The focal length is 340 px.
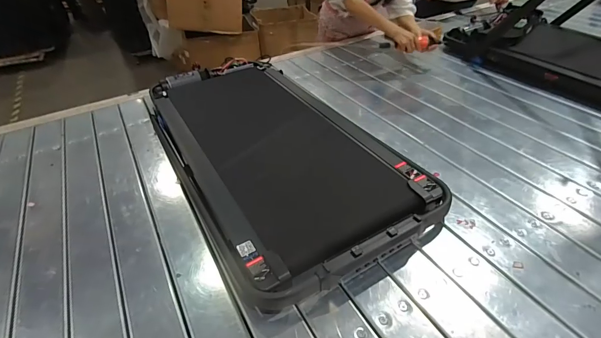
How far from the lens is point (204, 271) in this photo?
0.747m

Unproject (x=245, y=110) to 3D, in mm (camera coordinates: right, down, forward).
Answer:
(-205, -218, 1264)

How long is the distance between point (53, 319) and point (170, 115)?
0.663m

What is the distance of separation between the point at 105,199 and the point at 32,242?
0.194m

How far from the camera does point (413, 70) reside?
162.4 centimetres

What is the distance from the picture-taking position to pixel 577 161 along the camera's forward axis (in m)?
1.019

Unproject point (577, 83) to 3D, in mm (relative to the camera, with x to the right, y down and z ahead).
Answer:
(1081, -335, 1332)

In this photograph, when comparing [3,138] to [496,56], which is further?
[496,56]

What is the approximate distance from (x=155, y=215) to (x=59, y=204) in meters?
0.315

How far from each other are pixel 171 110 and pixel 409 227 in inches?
33.46

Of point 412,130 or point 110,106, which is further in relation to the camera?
point 110,106

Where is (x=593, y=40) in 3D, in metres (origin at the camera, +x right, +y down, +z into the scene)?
(1.388, -0.610, 1.619)

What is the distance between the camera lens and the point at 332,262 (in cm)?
65.8

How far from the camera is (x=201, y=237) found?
82.2cm

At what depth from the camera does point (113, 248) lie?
82.1cm

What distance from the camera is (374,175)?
0.896 metres

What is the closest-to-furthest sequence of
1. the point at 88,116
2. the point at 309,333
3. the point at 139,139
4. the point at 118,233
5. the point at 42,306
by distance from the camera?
the point at 309,333 < the point at 42,306 < the point at 118,233 < the point at 139,139 < the point at 88,116

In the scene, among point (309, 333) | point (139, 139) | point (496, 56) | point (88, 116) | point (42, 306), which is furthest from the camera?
point (496, 56)

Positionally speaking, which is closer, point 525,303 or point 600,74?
point 525,303

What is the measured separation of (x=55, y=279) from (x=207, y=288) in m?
0.351

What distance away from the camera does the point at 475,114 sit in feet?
4.188

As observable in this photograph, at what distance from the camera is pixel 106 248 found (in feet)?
2.696

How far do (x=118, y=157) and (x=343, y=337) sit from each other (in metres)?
0.935
